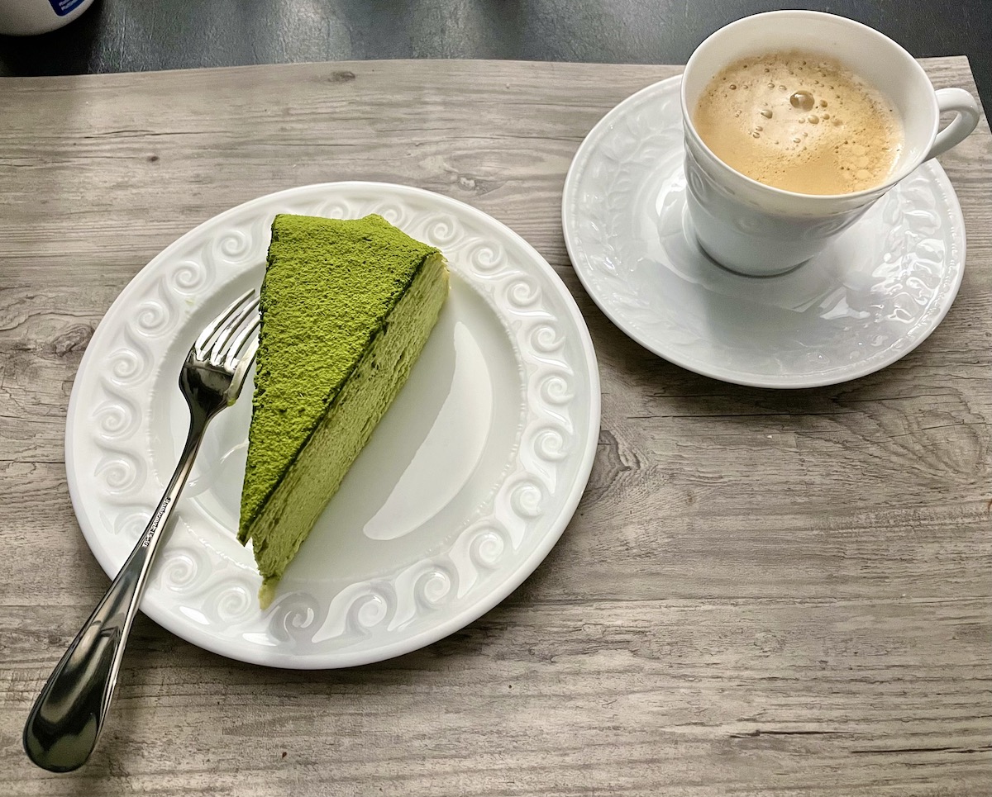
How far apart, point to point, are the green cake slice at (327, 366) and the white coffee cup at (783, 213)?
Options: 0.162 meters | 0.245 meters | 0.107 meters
0.162 meters

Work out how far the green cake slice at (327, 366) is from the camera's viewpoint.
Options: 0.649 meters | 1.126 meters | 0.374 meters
0.374 meters

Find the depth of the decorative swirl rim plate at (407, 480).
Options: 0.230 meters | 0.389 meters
0.389 meters

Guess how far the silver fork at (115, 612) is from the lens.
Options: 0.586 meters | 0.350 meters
0.350 meters

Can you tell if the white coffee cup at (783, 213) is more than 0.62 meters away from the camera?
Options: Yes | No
No

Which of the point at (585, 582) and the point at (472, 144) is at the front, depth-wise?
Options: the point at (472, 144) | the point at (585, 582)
the point at (585, 582)

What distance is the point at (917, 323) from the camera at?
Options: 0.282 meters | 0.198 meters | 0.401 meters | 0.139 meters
0.401 meters

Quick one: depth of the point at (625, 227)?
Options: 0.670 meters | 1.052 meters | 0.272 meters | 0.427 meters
0.427 meters

